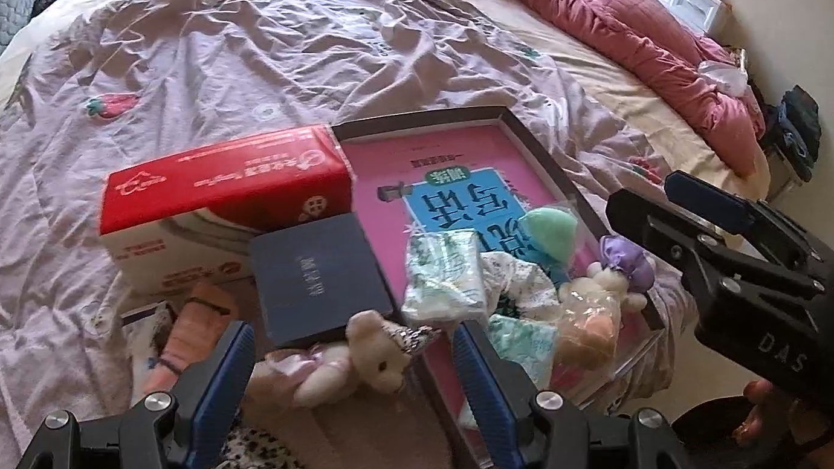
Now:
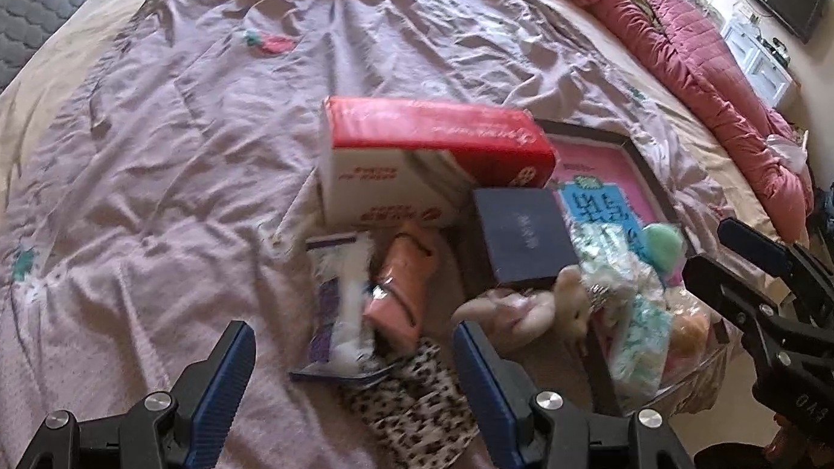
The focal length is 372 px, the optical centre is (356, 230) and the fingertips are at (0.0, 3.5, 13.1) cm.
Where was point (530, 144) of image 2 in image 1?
[313, 169]
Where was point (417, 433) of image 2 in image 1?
out of view
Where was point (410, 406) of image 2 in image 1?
out of view
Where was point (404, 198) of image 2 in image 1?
[190, 261]
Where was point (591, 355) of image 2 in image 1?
[436, 399]
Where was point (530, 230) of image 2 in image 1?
[315, 274]
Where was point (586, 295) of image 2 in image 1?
[391, 341]
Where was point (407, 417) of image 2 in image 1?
out of view
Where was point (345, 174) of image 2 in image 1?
[120, 255]
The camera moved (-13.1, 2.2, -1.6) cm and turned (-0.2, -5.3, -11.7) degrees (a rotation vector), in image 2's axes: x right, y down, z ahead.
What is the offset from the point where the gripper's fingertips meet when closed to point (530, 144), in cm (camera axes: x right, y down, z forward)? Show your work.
Same point in image 1: (313, 169)
Lens distortion: too large to triangulate
Estimated depth ≈ 25.9 cm
Right of the camera ≈ 13.4 cm
Down from the camera ≈ -6.6 cm
From the fingertips = (right, down, depth) - fingertips = (13.4, -6.6, 25.9) - (0.0, 3.5, 13.1) = (13.4, -10.1, 12.8) cm
Between the fingers? no
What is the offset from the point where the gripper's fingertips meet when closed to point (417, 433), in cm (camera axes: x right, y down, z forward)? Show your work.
Same point in image 1: out of view, so can't triangulate
Estimated depth ≈ 18.8 cm
Right of the camera ≈ 3.5 cm
Down from the camera ≈ 11.6 cm
From the fingertips = (right, down, depth) - fingertips = (3.5, 11.6, 18.8) - (0.0, 3.5, 13.1) = (3.5, 8.1, 5.7) cm
Between the fingers? no
